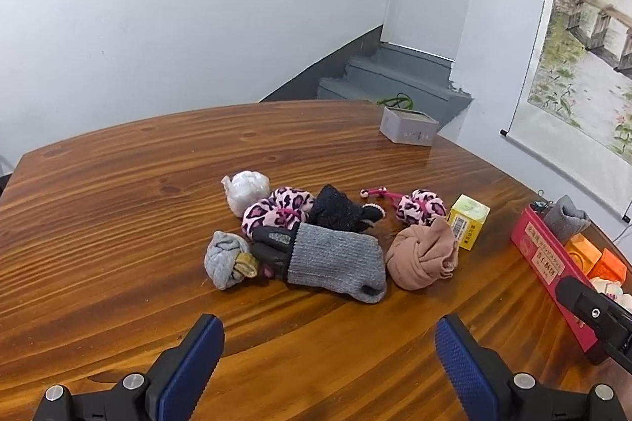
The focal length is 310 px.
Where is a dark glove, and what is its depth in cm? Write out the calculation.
Position in the image: (308, 255)
Opposite edges: (253, 240), (385, 273)
Apparent size = √((385 - 253)² + (273 - 240)²) = 136 px
Physical size ≈ 11.9 cm
Distance from the camera = focal length · physical size / apparent size = 310 · 11.9 / 136 = 27.1 cm
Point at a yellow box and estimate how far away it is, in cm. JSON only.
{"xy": [467, 214], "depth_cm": 34.4}
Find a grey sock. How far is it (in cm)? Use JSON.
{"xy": [564, 219], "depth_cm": 29.0}
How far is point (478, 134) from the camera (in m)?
1.492
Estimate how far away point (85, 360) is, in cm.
17.3
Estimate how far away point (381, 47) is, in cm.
199.8
